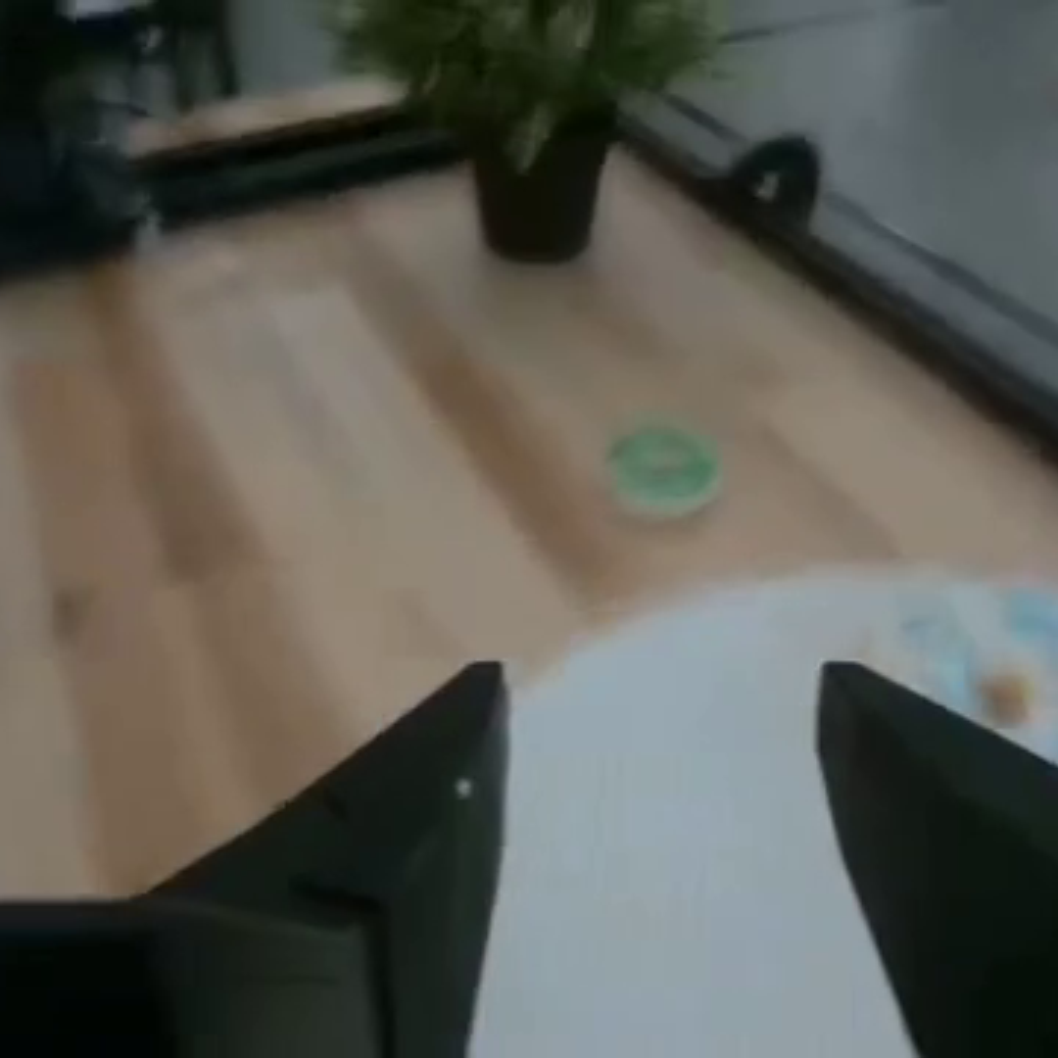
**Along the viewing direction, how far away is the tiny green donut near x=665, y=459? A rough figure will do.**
41 cm or so.

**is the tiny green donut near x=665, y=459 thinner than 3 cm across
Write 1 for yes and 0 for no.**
0

